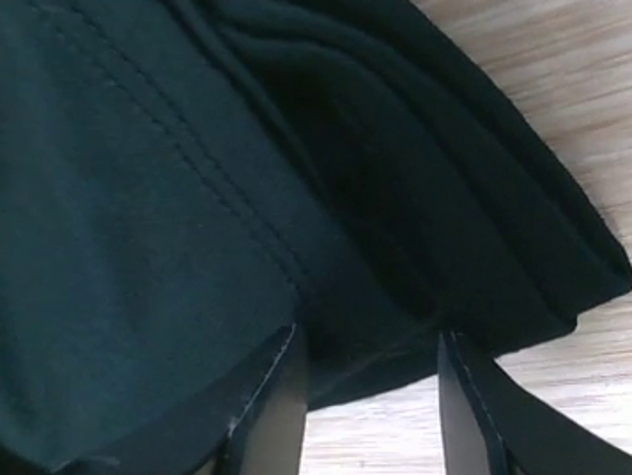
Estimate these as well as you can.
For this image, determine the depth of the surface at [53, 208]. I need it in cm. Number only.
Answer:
16.6
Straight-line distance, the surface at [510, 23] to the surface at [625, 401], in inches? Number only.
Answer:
3.2
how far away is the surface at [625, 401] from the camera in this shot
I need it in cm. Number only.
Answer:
14.3
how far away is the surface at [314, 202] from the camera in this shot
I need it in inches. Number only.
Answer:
5.6
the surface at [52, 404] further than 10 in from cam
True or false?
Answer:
False.
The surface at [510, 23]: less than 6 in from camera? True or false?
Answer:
True.
